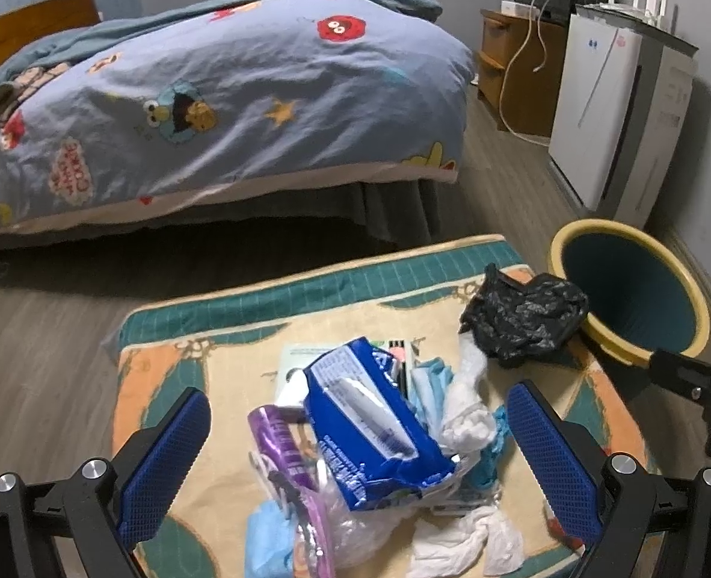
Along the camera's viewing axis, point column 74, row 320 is 71.9 centimetres out.
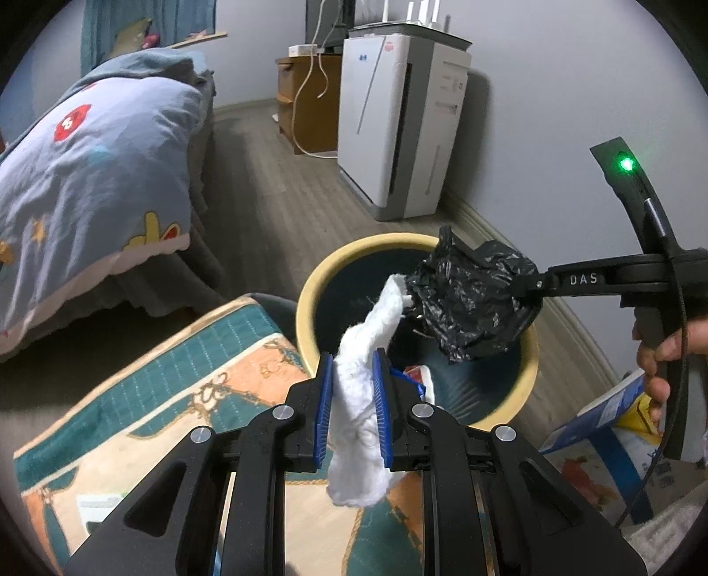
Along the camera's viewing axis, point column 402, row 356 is 49.0 centimetres out.
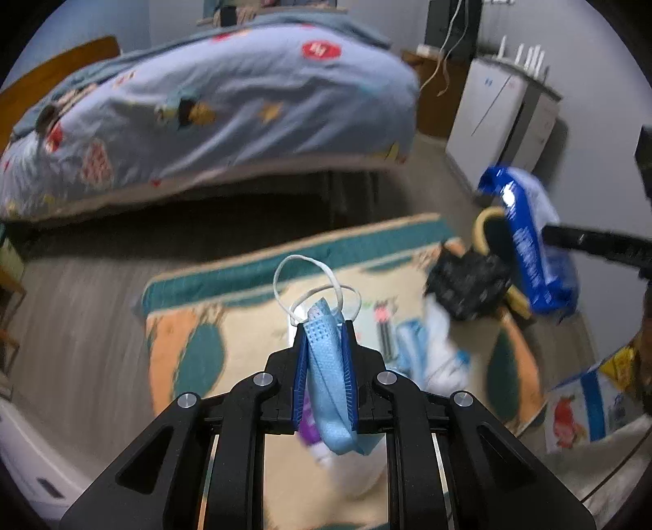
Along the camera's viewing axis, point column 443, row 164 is 105.9 centimetres out.
